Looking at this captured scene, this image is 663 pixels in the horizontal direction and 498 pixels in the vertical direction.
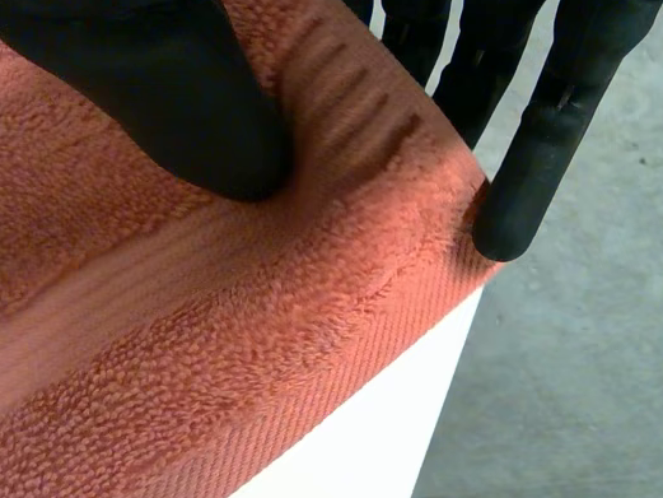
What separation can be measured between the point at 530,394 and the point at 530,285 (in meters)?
0.238

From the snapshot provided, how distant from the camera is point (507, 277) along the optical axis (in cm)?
78.1

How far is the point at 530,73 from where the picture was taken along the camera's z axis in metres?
0.613

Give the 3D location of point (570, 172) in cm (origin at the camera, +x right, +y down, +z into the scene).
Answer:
(31.9, -10.2, 65.5)

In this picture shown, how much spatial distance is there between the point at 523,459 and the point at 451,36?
80.8 cm

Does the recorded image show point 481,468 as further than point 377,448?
Yes

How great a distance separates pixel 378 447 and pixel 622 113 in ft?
1.615

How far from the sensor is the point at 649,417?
80.2 centimetres

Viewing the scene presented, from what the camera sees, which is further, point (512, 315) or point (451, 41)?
point (512, 315)

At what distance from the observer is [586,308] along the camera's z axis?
74.9cm

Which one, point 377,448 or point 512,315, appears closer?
point 377,448

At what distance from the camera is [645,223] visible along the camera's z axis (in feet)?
2.119

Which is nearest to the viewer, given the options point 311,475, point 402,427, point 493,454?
point 311,475

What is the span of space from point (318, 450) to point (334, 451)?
0.049 feet

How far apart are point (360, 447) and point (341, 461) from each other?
23 mm

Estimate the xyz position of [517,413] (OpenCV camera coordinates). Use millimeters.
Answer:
(348, 308, 927)

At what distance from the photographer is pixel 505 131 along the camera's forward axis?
66.5 cm

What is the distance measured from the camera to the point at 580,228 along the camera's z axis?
68.8 cm

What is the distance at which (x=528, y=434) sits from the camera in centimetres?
94.4

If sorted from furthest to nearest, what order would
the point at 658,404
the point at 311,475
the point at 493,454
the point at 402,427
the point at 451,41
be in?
the point at 493,454, the point at 658,404, the point at 451,41, the point at 402,427, the point at 311,475

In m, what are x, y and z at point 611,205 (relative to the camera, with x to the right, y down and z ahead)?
(0.374, -0.058, 0.654)

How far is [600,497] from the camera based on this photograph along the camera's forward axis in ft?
3.116

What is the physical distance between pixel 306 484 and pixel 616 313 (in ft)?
1.959
